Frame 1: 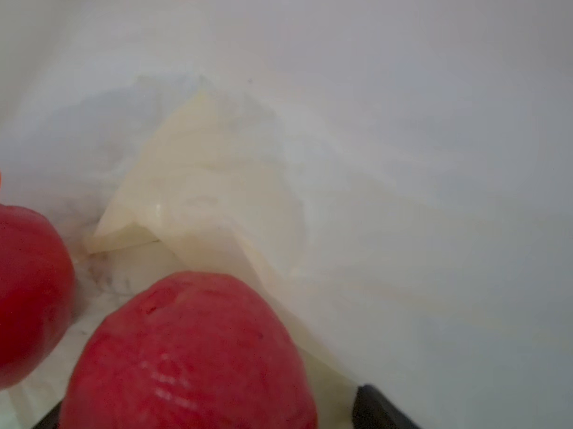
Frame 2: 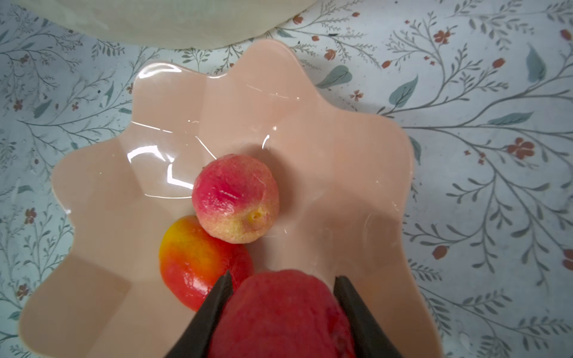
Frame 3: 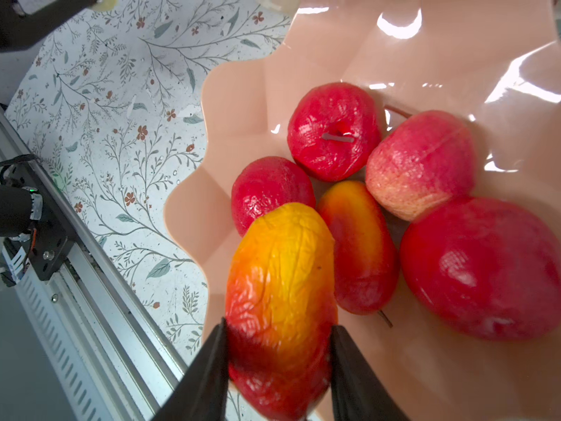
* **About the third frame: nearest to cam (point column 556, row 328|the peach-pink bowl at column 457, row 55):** point column 556, row 328
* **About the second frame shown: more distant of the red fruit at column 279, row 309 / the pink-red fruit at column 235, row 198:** pink-red fruit
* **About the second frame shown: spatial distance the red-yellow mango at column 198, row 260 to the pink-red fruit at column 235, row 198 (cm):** 5
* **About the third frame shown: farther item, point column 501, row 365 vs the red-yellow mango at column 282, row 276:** point column 501, row 365
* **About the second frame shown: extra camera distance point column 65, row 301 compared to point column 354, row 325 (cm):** 8
